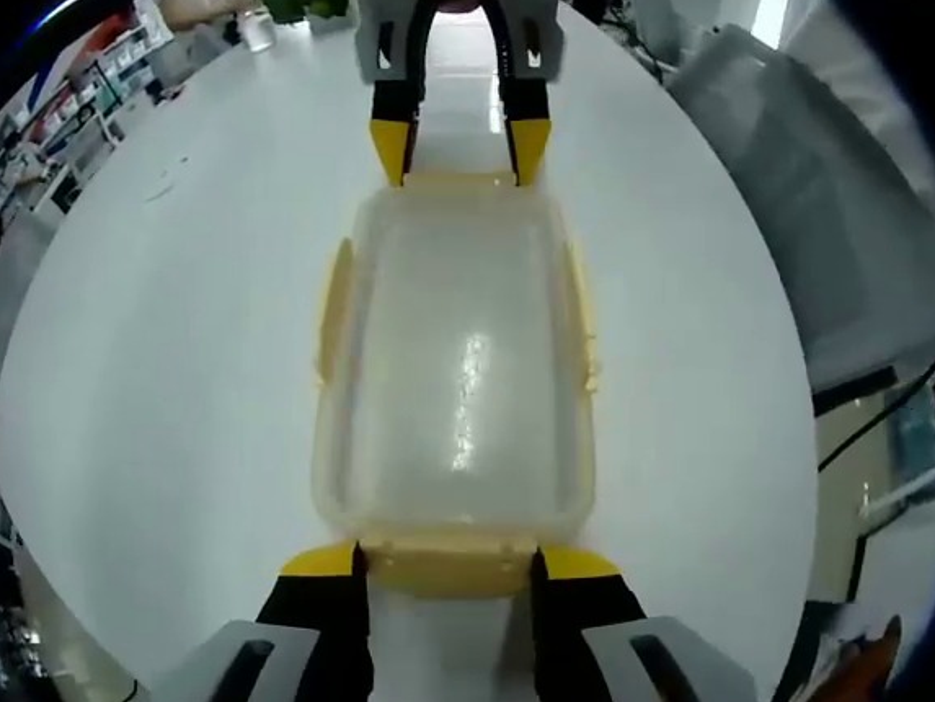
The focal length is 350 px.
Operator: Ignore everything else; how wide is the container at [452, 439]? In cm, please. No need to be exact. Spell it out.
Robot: Twelve centimetres
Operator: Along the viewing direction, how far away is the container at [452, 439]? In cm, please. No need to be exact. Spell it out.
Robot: Thirteen centimetres
